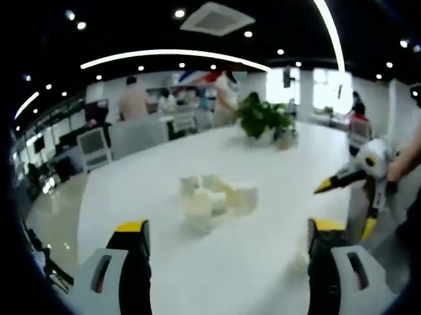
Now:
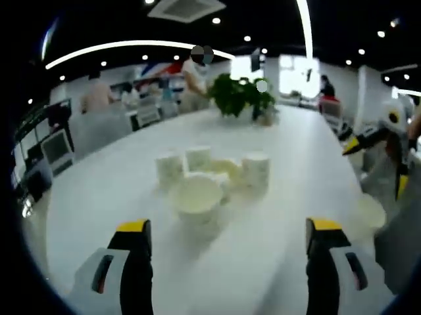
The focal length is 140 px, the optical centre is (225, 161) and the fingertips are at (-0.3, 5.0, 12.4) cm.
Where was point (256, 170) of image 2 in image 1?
[244, 196]
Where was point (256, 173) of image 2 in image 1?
[244, 198]
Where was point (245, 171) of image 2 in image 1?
[237, 194]
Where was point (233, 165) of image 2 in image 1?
[231, 188]
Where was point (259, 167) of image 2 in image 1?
[245, 194]
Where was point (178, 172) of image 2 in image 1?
[194, 187]
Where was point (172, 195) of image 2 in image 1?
[182, 203]
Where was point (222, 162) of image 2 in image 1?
[224, 185]
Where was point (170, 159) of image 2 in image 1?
[189, 177]
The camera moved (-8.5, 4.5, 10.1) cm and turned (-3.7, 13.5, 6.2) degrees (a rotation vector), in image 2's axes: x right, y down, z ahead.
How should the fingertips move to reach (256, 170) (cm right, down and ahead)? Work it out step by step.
Match in image 1: (244, 196)
Lens distortion: small
With the camera's turn undone = (244, 196) rotated by (3.7, -13.5, -6.2) degrees = (214, 186)
Parallax in x = 214 - 256 = -42 px
Pixels from centre = 214 - 225 = -11 px
Depth = (focal length * move right - pixels from centre * move ahead) / parallax = (140 * (-8.5) - (-11) * 10.1) / (-42) = (-1190 - (-111.1)) / (-42) = -1078.9 / (-42) = 25.7 cm
Right of the camera = (x - centre x) * depth / focal length = (256 - 225) * 25.7 / 140 = 5.7 cm
Down from the camera = (y - centre y) * depth / focal length = (170 - 161) * 25.7 / 140 = 1.7 cm
Offset = (right, down, depth) - fingertips = (5.7, 1.7, 25.7) - (-0.3, 5.0, 12.4) = (6.0, -3.3, 13.3) cm
Between the fingers? no
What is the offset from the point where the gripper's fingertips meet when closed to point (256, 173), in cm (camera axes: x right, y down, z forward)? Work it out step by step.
Match in image 1: (244, 198)
Lens distortion: small
With the camera's turn undone = (244, 198) rotated by (3.7, -13.5, -6.2) degrees = (214, 188)
Parallax in x = 214 - 256 = -42 px
Pixels from centre = 214 - 225 = -11 px
Depth = (focal length * move right - pixels from centre * move ahead) / parallax = (140 * (-8.5) - (-11) * 10.1) / (-42) = (-1190 - (-111.1)) / (-42) = -1078.9 / (-42) = 25.7 cm
Right of the camera = (x - centre x) * depth / focal length = (256 - 225) * 25.7 / 140 = 5.7 cm
Down from the camera = (y - centre y) * depth / focal length = (173 - 161) * 25.7 / 140 = 2.2 cm
Offset = (right, down, depth) - fingertips = (5.7, 2.2, 25.7) - (-0.3, 5.0, 12.4) = (6.0, -2.8, 13.3) cm
Between the fingers? no
